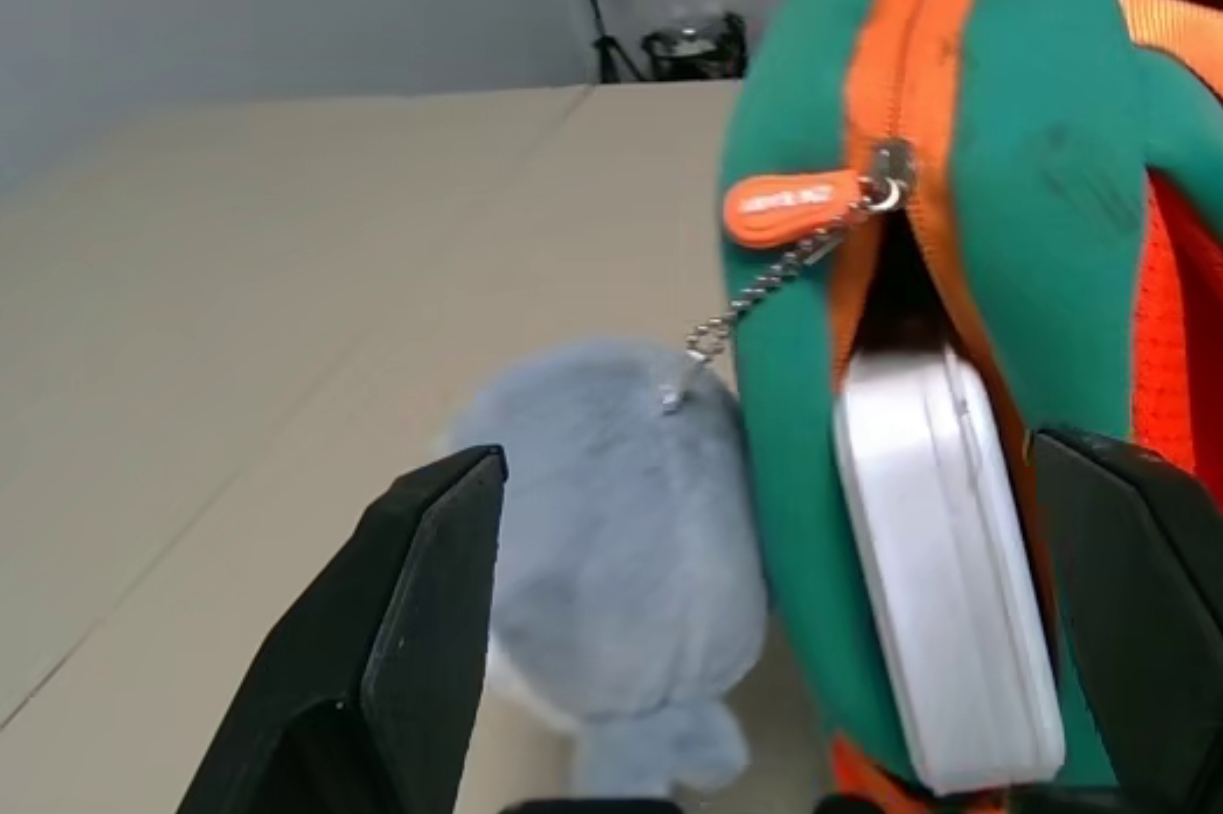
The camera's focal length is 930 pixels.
The distance separating the grey plush charm and the white pencil case is roughly 6.3 centimeters.
The span of the white pencil case from edge to edge is 2.9 centimeters.
The estimated length of the white pencil case is 8.7 centimeters.
